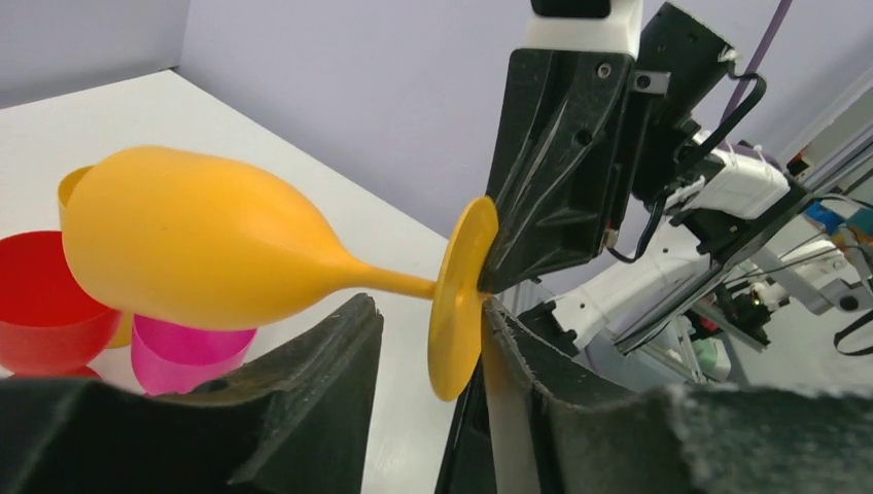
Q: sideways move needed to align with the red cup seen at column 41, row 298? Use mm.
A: 291 to the left
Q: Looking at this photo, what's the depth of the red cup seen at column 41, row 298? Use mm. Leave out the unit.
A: 325
